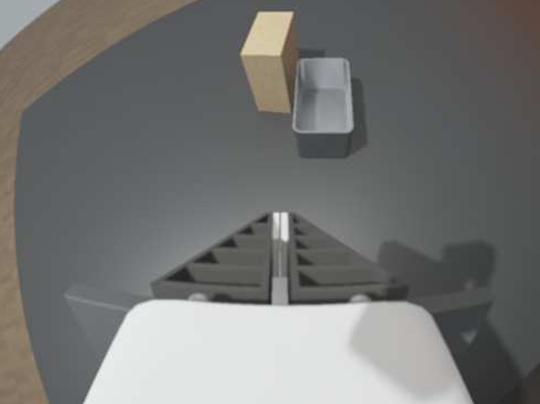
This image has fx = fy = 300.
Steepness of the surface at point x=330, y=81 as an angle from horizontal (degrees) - 90°
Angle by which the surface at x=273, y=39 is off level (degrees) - 0°
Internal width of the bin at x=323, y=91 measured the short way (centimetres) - 6 cm
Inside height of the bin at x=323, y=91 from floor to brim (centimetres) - 6 cm
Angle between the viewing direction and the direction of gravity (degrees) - 22°
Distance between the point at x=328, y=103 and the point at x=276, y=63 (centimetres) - 11 cm
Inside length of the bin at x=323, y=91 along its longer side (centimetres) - 11 cm
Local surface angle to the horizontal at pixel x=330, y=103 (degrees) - 0°
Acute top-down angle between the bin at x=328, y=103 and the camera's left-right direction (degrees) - 85°
